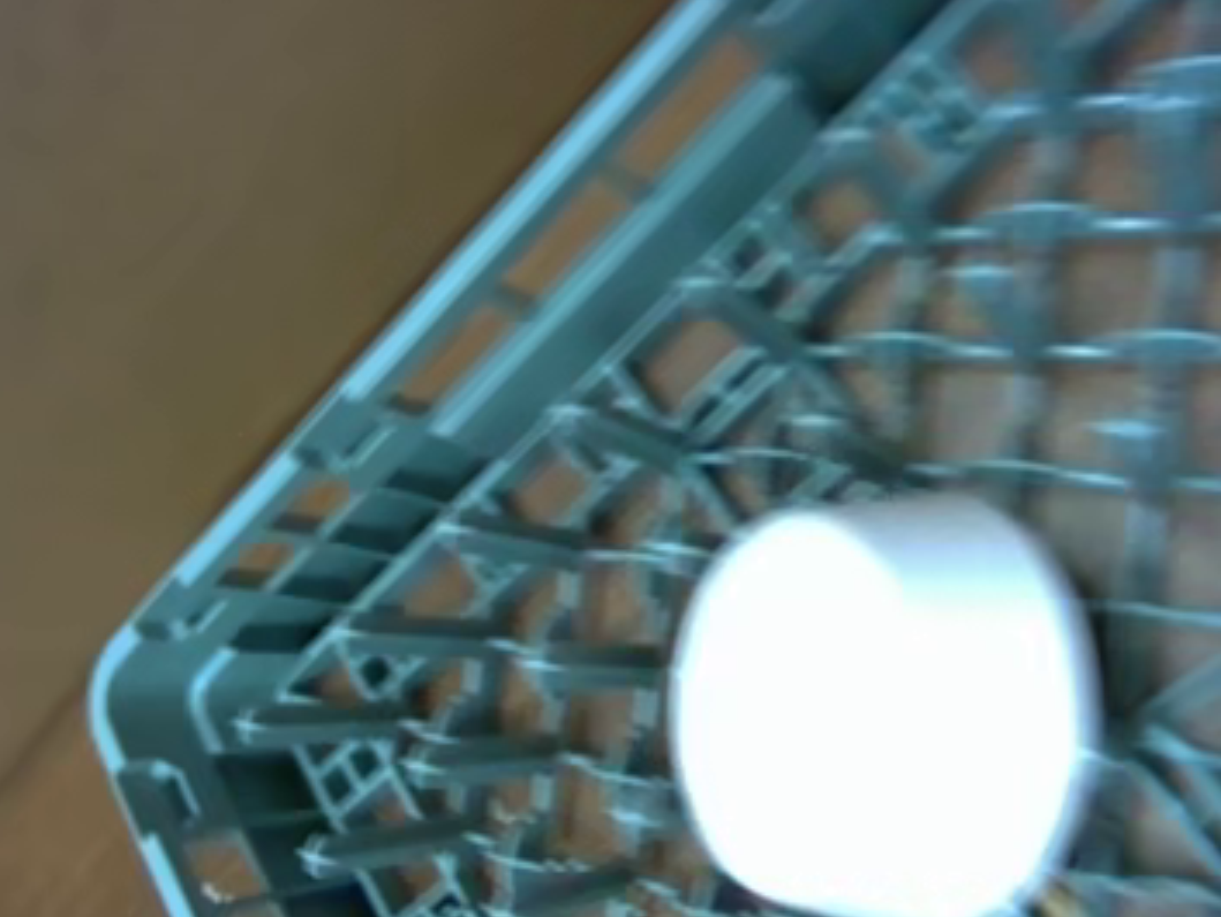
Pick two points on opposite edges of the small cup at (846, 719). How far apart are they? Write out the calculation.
Physical size ≈ 10.8 cm
Edge pixels: (672, 719), (1094, 719)
Size in pixels = 1094 - 672 = 422 px
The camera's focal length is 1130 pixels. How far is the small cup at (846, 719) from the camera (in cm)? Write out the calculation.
Depth = focal length · physical size / size in pixels = 1130 · 10.8 / 422 = 28.9 cm
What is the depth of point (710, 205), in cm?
36.0
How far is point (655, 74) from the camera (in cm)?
30.6
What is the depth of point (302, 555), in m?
0.414
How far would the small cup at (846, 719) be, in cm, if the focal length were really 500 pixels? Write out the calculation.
Depth = focal length · physical size / size in pixels = 500 · 10.8 / 422 = 12.8 cm
